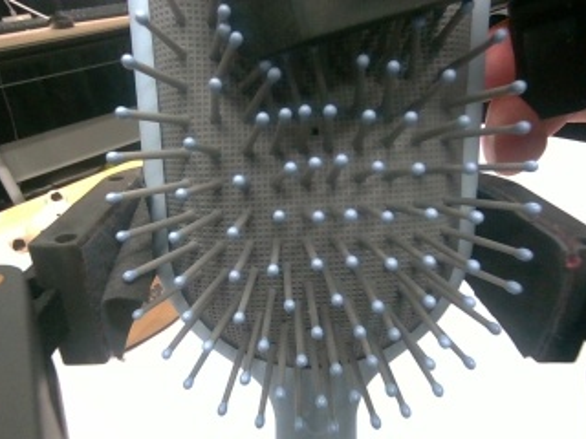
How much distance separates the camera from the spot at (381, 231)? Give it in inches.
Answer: roughly 3 in
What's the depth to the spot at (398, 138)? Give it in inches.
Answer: roughly 3 in
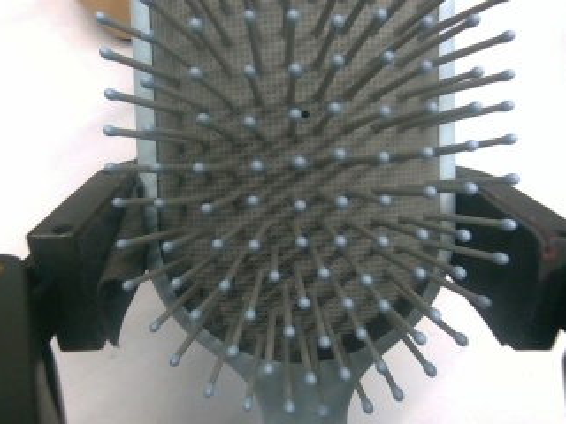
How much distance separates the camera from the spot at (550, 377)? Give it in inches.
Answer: roughly 6 in
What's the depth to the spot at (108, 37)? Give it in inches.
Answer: roughly 8 in
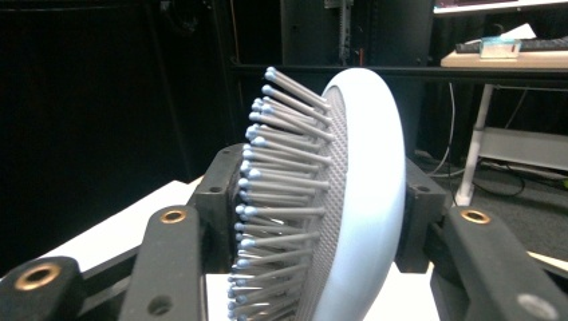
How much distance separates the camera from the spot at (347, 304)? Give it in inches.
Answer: roughly 3 in
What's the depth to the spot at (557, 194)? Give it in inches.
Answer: roughly 60 in
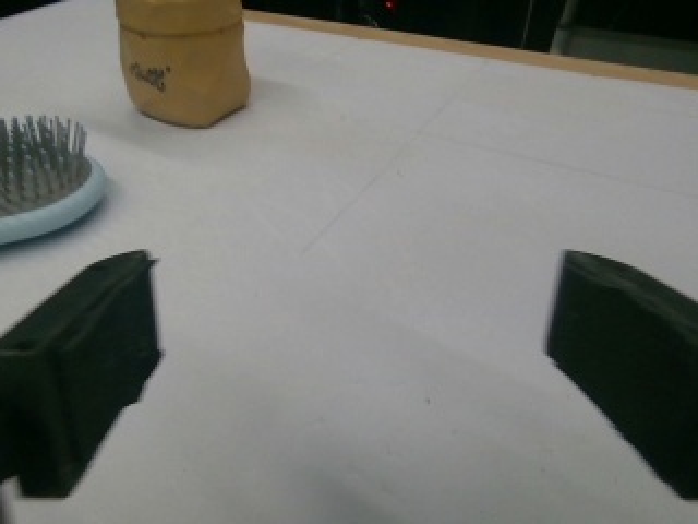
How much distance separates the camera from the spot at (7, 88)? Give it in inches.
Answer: roughly 14 in
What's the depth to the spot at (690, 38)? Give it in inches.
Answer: roughly 55 in
